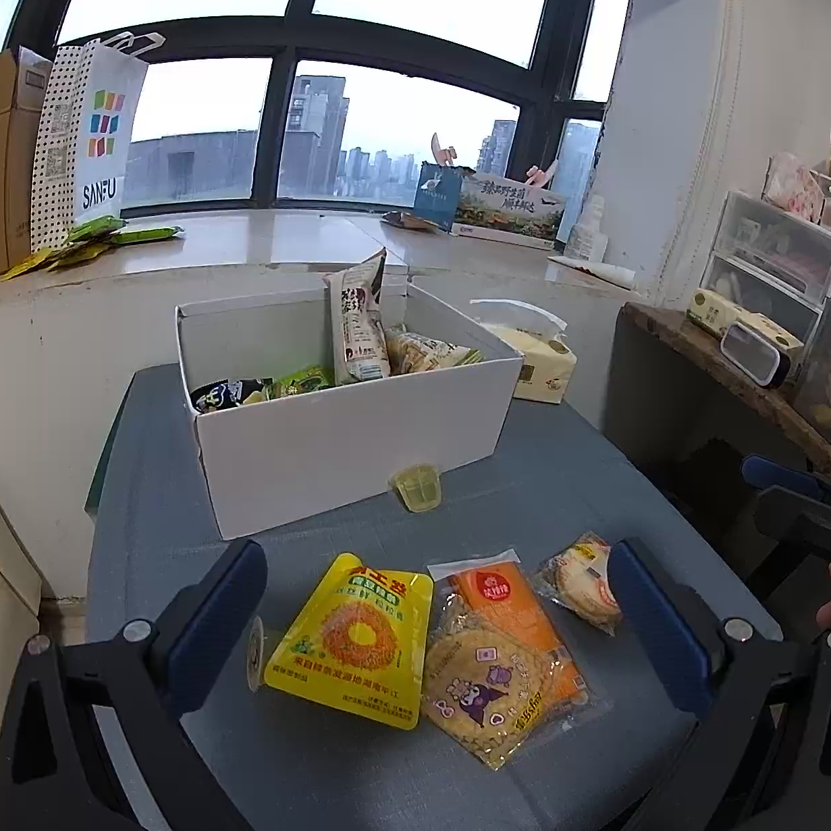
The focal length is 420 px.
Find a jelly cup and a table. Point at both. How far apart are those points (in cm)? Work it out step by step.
Jelly cup: pixel (414, 486), depth ≈ 35.3 cm
Table: pixel (582, 493), depth ≈ 42.2 cm
Offset in the image plane ≈ 17.5 cm
Depth offset = 42.2 − 35.3 = 6.9 cm
Straight-line distance = √(offset in the image plane² + depth offset²) = √(17.5² + 6.9²) = 18.8 cm
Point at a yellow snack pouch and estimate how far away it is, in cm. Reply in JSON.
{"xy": [353, 640], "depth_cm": 21.4}
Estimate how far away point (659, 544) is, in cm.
37.4
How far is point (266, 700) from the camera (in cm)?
19.5
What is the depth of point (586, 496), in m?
0.420
